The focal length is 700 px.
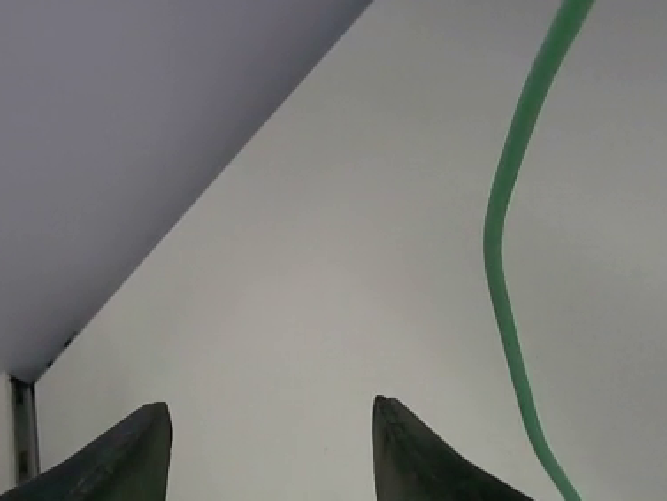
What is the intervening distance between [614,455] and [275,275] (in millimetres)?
274

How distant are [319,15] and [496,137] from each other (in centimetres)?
32.0

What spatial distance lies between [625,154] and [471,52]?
0.166 metres

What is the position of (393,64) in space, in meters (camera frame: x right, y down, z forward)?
(0.044, -0.137, 0.540)

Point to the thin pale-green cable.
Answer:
(494, 246)

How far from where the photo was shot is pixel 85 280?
702mm

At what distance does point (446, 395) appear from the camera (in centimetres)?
33.0

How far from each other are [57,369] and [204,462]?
28.8cm

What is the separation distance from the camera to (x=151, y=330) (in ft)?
1.843

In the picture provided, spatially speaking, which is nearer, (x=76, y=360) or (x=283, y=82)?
(x=76, y=360)

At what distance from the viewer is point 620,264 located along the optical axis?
31.0 cm

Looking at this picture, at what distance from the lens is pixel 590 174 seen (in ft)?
1.154

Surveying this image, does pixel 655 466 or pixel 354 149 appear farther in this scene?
pixel 354 149

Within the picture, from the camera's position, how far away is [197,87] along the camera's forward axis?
66.3 cm

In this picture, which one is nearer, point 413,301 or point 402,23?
point 413,301

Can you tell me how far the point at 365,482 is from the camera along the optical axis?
1.085 ft

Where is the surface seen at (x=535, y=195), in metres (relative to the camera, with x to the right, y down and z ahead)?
(0.103, -0.027, 0.368)

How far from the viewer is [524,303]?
0.332 metres
